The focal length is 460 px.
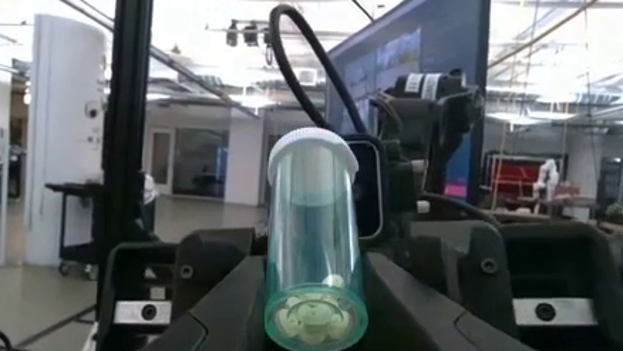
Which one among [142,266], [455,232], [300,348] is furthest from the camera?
[142,266]

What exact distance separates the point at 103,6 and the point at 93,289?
99.46 inches

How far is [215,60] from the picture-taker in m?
4.92

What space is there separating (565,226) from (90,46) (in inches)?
167.56

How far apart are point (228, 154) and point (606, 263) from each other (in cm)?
497.9

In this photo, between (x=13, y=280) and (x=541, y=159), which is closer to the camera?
(x=13, y=280)

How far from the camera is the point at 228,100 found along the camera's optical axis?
16.309ft

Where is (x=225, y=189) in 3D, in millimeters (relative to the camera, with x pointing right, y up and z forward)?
(-966, -160, 5028)

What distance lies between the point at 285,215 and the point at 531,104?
5.21 meters

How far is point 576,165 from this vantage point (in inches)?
193.65

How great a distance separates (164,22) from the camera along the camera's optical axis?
4534 mm

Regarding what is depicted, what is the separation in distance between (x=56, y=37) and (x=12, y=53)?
171.7cm

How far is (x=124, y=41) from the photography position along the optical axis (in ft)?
1.72

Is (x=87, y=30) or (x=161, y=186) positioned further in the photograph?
(x=161, y=186)

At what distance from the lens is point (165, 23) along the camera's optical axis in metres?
4.54

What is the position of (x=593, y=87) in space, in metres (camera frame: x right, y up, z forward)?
(2.712, 0.846, 4.795)

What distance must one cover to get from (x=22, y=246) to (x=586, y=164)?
5.57 metres

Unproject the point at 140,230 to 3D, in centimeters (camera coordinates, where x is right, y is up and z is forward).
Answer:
(-20.4, -6.6, 52.5)

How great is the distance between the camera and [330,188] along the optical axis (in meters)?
0.11

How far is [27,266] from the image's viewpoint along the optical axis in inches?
148.03

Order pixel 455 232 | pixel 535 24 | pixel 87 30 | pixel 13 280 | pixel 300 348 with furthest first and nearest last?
pixel 535 24, pixel 87 30, pixel 13 280, pixel 455 232, pixel 300 348

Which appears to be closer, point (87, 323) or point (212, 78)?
point (87, 323)

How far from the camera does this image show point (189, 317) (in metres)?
0.07
